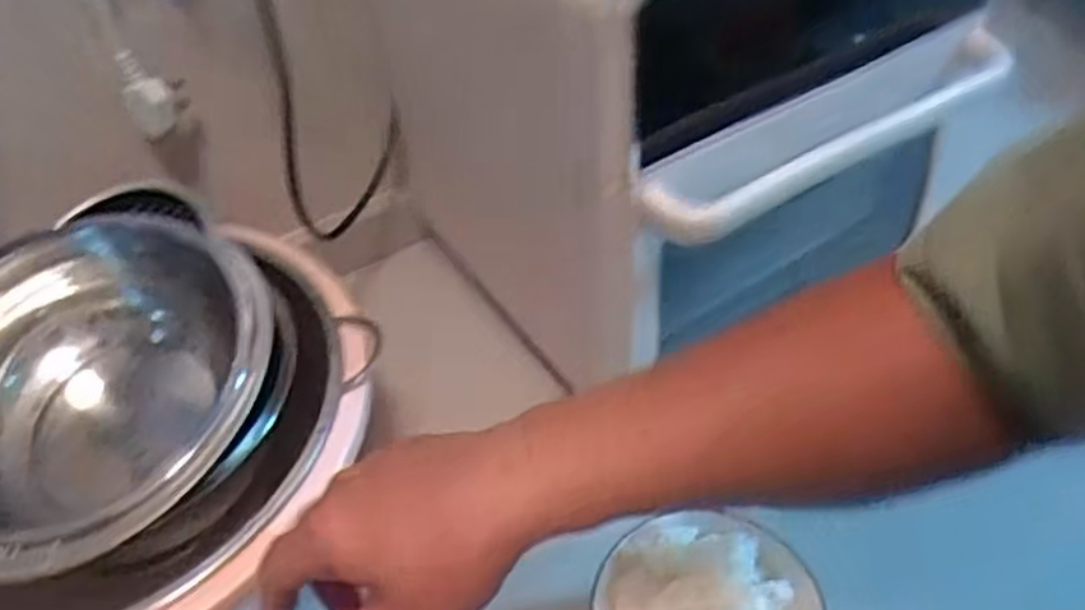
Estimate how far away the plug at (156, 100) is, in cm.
60.5
